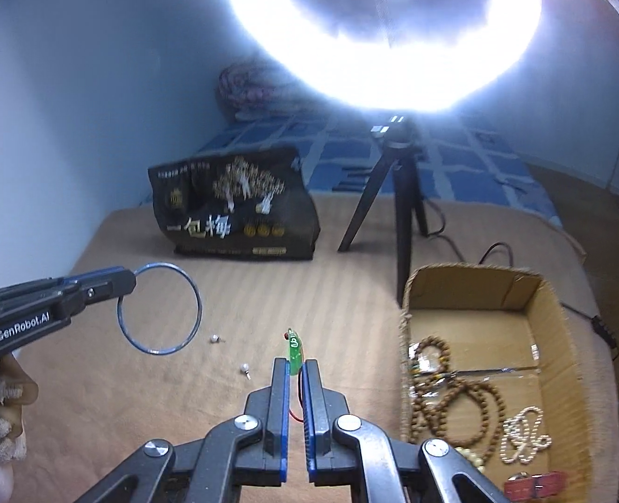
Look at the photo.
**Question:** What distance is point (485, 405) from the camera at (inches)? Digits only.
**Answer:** 8.0

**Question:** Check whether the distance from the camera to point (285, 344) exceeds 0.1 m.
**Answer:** Yes.

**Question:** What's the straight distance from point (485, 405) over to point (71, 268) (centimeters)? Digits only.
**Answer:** 77.1

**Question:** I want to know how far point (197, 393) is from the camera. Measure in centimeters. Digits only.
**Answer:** 26.1

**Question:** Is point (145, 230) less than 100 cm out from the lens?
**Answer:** Yes.

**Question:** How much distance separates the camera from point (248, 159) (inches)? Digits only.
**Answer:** 12.8

